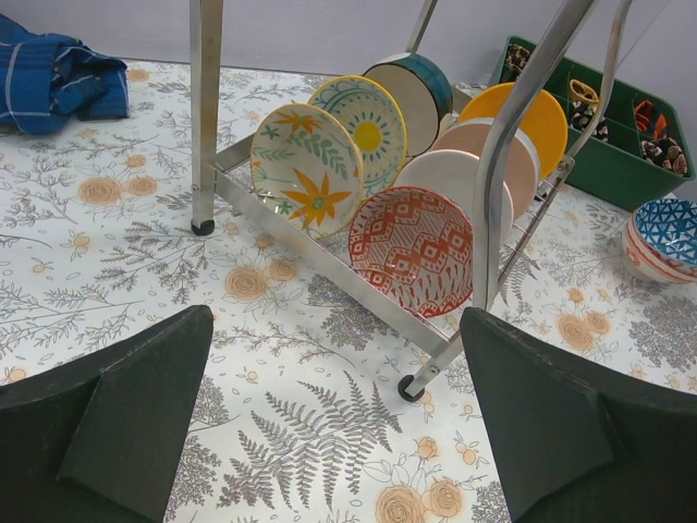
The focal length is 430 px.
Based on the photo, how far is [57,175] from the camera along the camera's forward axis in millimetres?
432

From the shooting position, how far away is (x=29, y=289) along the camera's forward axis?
35.8cm

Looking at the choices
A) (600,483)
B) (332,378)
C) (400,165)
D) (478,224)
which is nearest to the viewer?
(600,483)

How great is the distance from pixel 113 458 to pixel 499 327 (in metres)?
0.10

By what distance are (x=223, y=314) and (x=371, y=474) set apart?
0.19 meters

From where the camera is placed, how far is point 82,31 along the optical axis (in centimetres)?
54.9

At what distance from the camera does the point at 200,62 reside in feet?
0.95

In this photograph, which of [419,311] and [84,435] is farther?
[419,311]

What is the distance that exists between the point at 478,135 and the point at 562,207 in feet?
0.90

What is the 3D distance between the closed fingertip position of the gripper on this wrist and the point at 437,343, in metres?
0.21

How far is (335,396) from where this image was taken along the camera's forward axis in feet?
1.21

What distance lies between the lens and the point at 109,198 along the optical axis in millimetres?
431

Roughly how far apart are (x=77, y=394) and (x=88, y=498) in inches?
0.82

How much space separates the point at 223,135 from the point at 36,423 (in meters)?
0.51

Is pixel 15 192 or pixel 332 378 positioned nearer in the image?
pixel 332 378

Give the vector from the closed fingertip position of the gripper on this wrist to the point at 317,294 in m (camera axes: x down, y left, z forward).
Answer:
(0.011, 0.021, 0.275)

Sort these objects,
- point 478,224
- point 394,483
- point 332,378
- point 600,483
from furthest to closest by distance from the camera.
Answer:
1. point 332,378
2. point 394,483
3. point 478,224
4. point 600,483

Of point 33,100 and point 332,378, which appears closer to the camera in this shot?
point 332,378

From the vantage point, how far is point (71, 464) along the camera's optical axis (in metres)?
0.07

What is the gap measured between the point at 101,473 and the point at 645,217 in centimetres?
64.7

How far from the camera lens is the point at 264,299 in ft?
1.34

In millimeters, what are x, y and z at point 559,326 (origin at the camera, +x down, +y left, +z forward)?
(68, -247, 478)

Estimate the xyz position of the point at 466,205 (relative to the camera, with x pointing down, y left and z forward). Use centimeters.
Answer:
(-5.4, -11.4, 38.3)

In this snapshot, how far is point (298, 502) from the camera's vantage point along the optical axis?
0.31 meters

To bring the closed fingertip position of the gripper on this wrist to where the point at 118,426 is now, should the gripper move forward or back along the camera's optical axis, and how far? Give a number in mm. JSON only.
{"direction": "back", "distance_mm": 61}

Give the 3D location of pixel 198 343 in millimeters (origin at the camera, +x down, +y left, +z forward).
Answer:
(25, 46, 138)

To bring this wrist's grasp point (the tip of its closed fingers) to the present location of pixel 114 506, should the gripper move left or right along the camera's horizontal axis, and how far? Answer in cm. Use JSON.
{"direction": "left", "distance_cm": 4.6}
